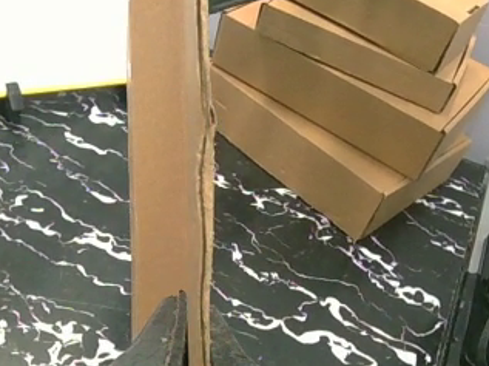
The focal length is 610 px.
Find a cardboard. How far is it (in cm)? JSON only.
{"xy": [287, 20], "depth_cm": 59.3}
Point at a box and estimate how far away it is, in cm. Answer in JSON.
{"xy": [406, 8], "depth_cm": 54.3}
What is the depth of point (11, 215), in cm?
54.6
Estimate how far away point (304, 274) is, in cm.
56.7
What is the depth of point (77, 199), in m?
0.577
